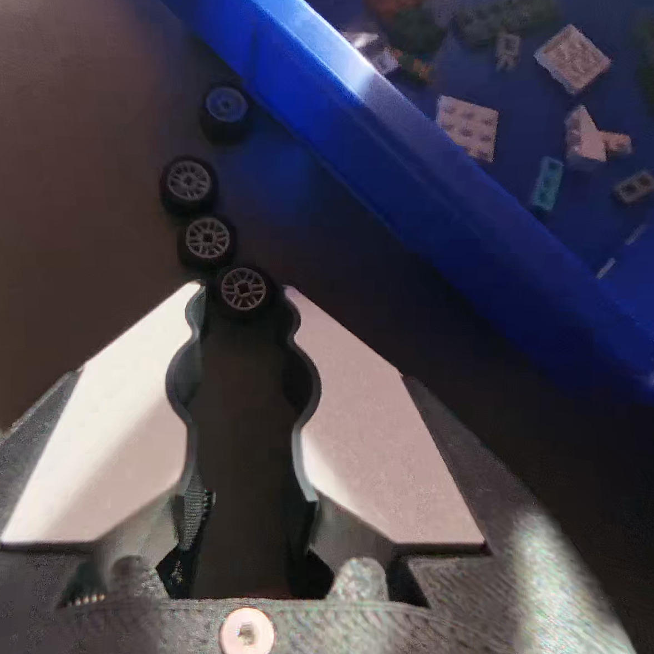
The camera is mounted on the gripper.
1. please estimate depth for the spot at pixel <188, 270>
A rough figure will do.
15 cm
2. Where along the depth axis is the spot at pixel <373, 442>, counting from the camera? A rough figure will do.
8 cm
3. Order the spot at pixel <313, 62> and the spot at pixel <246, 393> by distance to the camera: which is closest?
The spot at pixel <313, 62>
